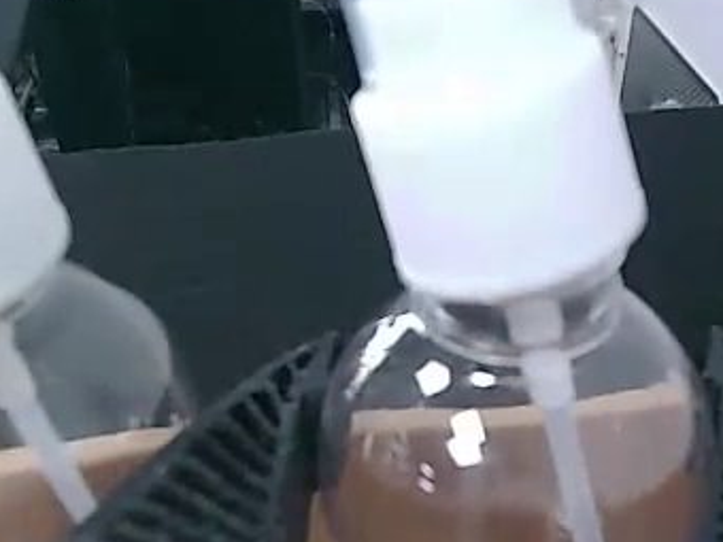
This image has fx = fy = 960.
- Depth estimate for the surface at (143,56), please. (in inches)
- ~56.7 in
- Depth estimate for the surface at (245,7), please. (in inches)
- ~55.3 in
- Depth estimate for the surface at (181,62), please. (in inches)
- ~57.0 in
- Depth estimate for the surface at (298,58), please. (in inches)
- ~57.2 in
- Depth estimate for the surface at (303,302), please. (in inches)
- ~12.0 in
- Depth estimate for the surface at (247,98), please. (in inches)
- ~58.4 in
